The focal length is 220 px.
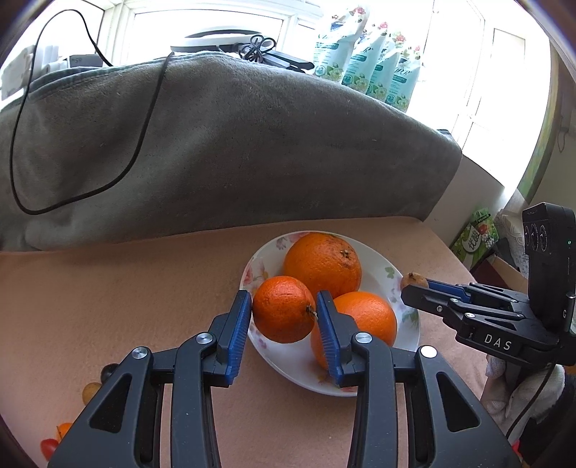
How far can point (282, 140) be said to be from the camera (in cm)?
19.1

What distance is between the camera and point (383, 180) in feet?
0.957

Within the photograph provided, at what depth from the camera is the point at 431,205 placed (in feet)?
1.265

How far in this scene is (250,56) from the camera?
0.212 m

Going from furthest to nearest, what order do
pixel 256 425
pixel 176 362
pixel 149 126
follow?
pixel 149 126, pixel 256 425, pixel 176 362

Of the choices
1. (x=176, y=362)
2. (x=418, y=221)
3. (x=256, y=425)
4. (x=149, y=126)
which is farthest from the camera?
(x=418, y=221)

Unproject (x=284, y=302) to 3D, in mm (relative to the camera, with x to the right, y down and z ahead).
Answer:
(0, 33, 112)

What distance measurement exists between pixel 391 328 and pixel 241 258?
6.37 inches

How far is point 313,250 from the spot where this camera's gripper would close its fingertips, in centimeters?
6.6

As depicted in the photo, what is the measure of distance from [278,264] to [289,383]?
114 millimetres

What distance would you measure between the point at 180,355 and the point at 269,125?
181mm

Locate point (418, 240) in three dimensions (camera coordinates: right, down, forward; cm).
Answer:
(24.0, 0.1, 34.5)

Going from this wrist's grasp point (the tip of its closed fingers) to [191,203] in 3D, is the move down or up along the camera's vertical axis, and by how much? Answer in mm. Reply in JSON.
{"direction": "up", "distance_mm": 69}

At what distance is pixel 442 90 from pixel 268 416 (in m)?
1.845

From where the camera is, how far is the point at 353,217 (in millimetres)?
330

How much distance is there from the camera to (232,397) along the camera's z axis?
0.132 metres

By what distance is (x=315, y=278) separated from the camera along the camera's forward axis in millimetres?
176

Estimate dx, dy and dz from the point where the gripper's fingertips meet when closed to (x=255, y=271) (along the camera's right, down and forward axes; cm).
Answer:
(-2.6, -0.6, 6.6)

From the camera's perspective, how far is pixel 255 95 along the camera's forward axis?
155 millimetres

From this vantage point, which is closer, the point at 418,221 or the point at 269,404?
the point at 269,404

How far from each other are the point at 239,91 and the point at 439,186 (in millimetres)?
395

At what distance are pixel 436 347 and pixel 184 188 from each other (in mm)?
316

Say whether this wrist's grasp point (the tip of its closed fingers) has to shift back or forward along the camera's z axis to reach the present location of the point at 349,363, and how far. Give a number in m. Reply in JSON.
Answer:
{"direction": "back", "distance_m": 0.061}

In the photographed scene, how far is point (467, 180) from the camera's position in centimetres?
40.6

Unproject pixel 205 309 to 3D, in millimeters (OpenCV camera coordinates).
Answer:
(-71, 62, 183)

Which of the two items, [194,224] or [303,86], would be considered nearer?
[303,86]

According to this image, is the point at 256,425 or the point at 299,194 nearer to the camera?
the point at 256,425
